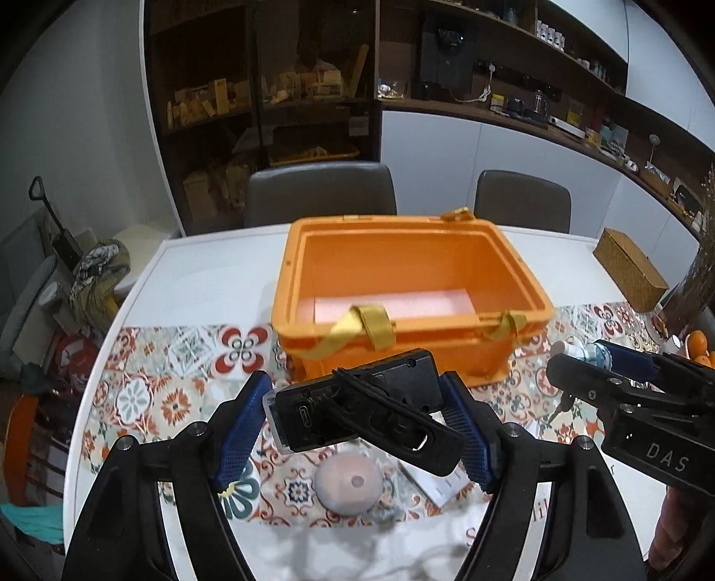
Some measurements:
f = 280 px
### How far away does the round pink puck @ <349, 479> sit from the point where this was shot?
Its depth is about 23.6 centimeters.

### From where this photo was taken, how far away is the surface at <560, 275>?
Maybe 51.2 centimeters.

### Which is closer to the camera if you compare the white table @ <214, 267> and the open orange crate @ <411, 309>?
It's the open orange crate.

### Distance of the surface at <326, 320> from the lens?
Close to 40.8 centimeters.

### Which is farther from the spot the photo was taken from, the surface at <475, 389> or the surface at <489, 214>?
the surface at <489, 214>

